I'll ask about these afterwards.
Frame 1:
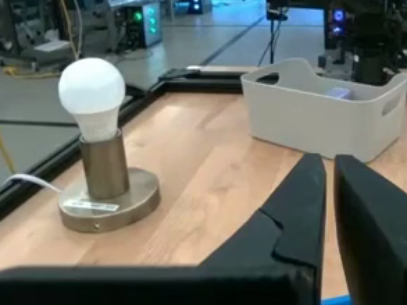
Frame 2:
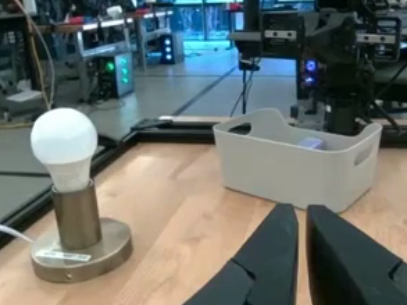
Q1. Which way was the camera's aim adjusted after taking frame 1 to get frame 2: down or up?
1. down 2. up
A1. 2

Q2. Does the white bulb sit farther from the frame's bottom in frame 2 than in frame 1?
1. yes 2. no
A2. 2

